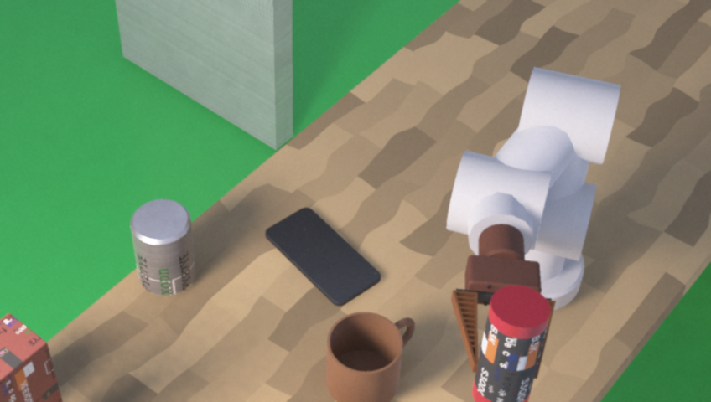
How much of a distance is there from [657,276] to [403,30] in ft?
5.04

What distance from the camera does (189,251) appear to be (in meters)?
1.53

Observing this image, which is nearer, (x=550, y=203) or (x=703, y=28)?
(x=550, y=203)

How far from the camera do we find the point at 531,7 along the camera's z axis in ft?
6.52

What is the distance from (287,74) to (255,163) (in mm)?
227

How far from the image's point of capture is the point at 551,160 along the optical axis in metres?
1.43

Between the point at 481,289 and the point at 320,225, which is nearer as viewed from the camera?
the point at 481,289

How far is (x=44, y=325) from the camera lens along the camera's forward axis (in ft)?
7.88

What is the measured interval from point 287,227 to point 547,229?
36.3 centimetres

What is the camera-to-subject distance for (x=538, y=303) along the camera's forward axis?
119.0cm

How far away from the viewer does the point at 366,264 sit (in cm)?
160.5

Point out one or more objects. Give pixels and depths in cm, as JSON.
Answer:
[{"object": "mug", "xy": [365, 353], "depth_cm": 151.6}]

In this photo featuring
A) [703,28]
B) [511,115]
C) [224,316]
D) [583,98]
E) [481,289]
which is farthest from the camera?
[703,28]

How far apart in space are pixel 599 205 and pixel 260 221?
46.9 centimetres

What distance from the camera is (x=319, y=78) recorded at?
9.541ft

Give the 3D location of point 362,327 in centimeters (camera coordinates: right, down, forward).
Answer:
(0.9, 15.3, 148.4)

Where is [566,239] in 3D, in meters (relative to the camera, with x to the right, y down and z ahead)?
(0.253, 0.047, 1.477)

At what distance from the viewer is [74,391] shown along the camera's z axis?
1469 mm
